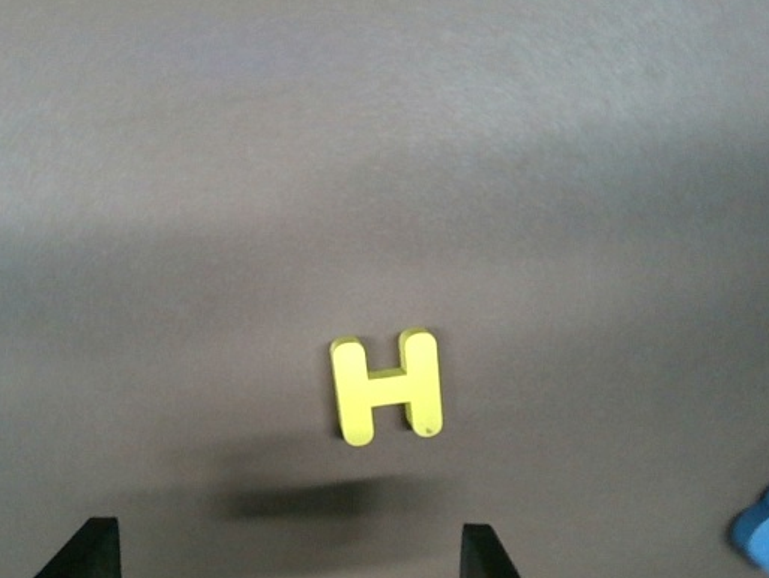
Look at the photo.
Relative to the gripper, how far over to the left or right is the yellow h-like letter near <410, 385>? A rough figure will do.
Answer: Right by 3 cm
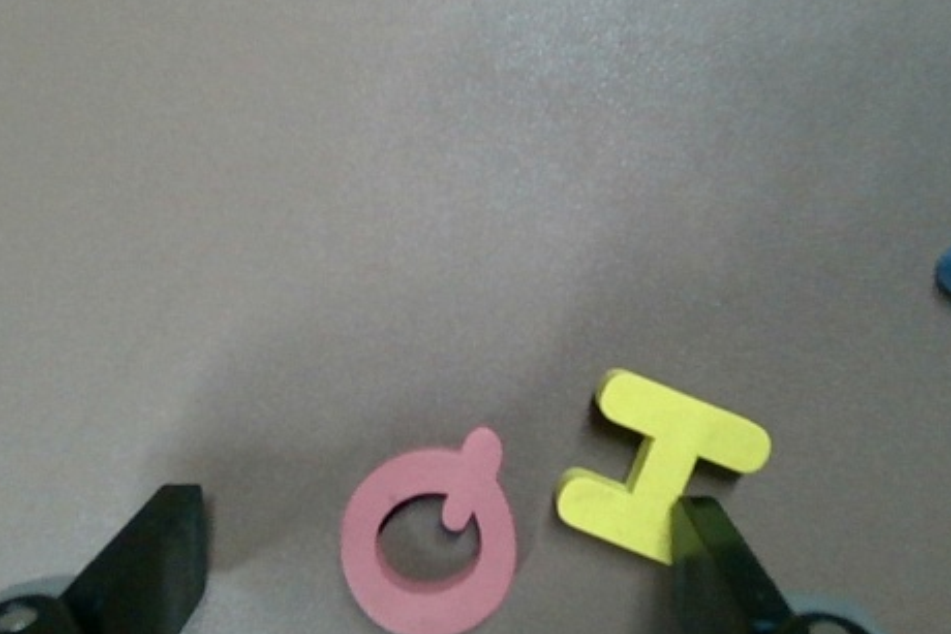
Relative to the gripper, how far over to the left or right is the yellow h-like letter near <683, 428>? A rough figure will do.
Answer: Right by 5 cm
